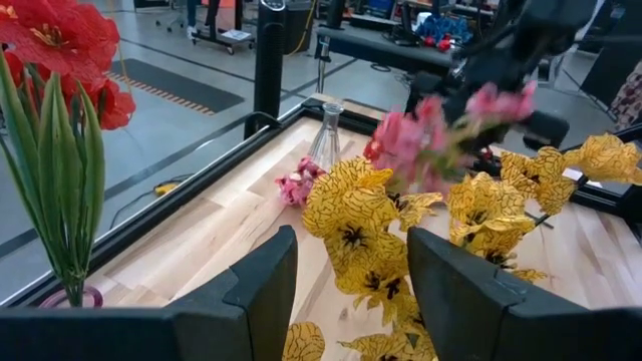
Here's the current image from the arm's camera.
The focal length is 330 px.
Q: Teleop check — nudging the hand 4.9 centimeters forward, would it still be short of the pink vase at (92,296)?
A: yes
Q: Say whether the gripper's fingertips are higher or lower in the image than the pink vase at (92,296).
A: higher
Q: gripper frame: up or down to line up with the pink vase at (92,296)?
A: down
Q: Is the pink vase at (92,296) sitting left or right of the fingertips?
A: left
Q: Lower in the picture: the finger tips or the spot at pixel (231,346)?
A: the spot at pixel (231,346)
